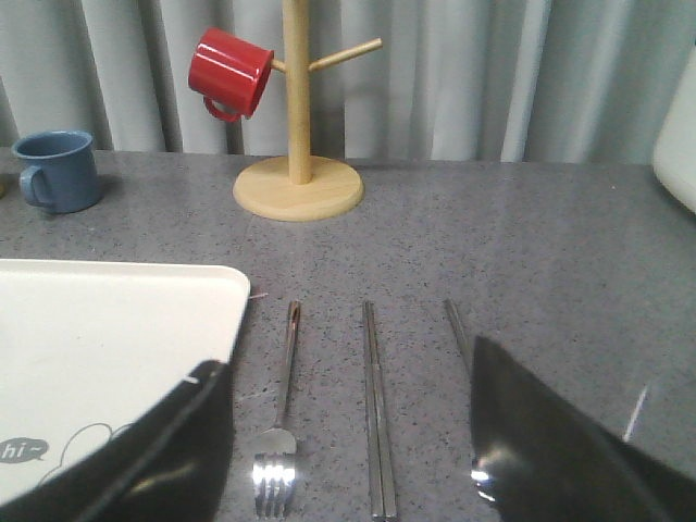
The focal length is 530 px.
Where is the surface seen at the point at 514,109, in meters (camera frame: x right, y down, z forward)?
(0.208, -0.170, 0.659)

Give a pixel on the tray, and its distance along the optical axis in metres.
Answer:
[110, 327], 0.415 metres

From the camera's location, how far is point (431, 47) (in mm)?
632

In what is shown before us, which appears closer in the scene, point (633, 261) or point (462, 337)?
point (462, 337)

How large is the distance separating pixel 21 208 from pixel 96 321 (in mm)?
232

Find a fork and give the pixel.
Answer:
(281, 406)

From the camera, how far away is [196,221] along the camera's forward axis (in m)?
0.554

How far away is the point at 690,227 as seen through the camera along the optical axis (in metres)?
0.562

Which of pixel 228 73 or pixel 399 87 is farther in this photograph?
pixel 399 87

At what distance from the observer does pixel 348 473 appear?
0.316 m

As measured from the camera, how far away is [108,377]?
0.373 meters

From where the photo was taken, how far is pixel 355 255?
509 mm

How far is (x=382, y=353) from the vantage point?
0.400 metres

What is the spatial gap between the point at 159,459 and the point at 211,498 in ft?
0.094

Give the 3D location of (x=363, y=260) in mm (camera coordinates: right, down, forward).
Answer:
(18, 11, 502)

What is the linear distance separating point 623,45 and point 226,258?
0.509m

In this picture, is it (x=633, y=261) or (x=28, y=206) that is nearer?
(x=633, y=261)

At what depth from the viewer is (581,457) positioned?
7.4cm

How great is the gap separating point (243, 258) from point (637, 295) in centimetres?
35.1
